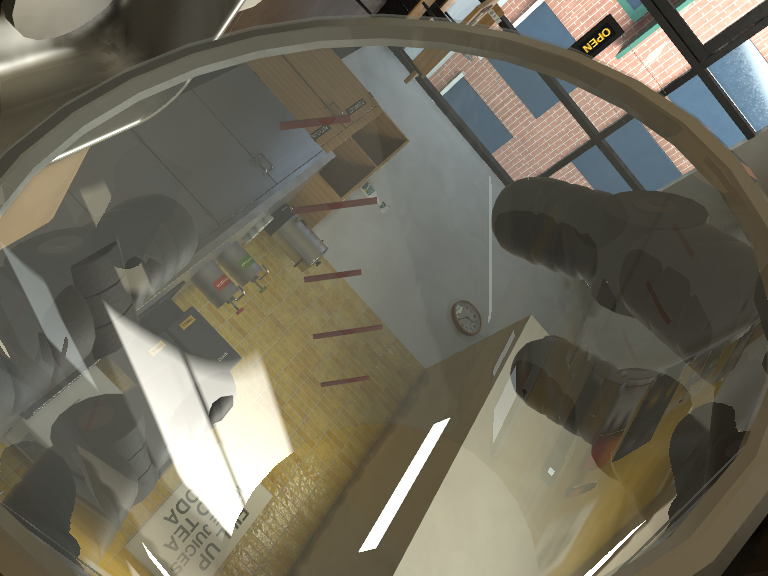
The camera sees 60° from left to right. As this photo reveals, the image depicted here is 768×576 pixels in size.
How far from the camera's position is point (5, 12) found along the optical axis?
0.330 feet

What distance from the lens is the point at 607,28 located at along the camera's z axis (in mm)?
5364

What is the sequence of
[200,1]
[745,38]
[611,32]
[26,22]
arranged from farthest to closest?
[611,32] > [745,38] > [200,1] > [26,22]

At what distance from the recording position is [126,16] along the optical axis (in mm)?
130

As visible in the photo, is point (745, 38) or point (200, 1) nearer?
point (200, 1)

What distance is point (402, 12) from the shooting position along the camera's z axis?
6121 millimetres

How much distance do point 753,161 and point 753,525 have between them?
245.72 inches

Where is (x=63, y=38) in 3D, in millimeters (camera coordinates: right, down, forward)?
(-59, -46, 122)

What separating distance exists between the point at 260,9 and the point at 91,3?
4007 millimetres

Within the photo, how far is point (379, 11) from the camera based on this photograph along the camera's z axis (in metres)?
6.219

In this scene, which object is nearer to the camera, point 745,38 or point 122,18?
point 122,18

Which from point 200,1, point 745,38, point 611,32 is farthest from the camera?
point 611,32

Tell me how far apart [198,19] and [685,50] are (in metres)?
5.922

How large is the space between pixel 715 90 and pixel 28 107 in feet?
19.757

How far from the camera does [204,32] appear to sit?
12.7 centimetres

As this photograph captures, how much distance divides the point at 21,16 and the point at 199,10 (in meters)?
0.033

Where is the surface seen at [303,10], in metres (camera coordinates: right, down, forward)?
(-0.532, -1.835, 4.401)

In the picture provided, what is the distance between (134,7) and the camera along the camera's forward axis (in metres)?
0.129

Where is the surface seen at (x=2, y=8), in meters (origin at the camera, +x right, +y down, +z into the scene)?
(-0.058, -0.043, 0.102)

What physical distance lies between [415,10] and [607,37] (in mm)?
1823

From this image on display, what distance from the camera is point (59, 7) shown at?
0.350 feet

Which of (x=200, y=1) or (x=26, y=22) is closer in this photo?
(x=26, y=22)

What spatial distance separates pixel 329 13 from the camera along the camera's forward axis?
16.285ft
